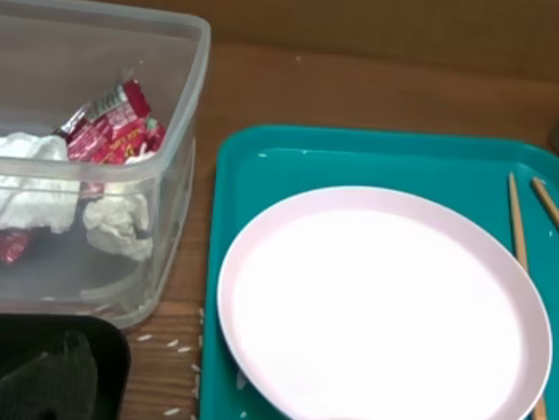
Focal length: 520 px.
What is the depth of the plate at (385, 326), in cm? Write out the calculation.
Actual span ≈ 18.3 cm
Opposite edges: (218, 304), (549, 328)
Span in pixels = √((549 − 218)² + (328 − 304)²) = 332 px
Distance from the camera = focal length × actual span / span in pixels = 520 × 18.3 / 332 = 28.7 cm
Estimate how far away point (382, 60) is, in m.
0.622
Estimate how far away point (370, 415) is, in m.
0.251
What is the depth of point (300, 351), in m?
0.273
